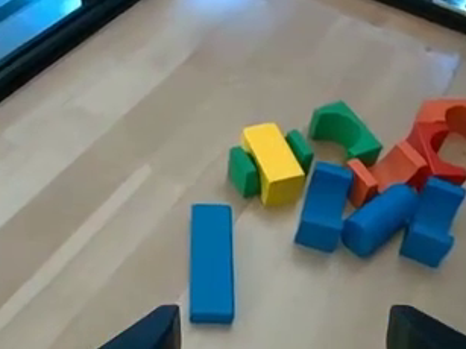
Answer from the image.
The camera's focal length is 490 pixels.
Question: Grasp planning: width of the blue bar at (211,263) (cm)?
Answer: 3.0 cm

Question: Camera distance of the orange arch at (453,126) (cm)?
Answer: 44.9 cm

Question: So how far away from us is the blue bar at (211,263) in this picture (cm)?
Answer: 33.8 cm

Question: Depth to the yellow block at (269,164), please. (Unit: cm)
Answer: 37.4 cm

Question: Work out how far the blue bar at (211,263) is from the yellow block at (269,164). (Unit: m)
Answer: 0.093 m

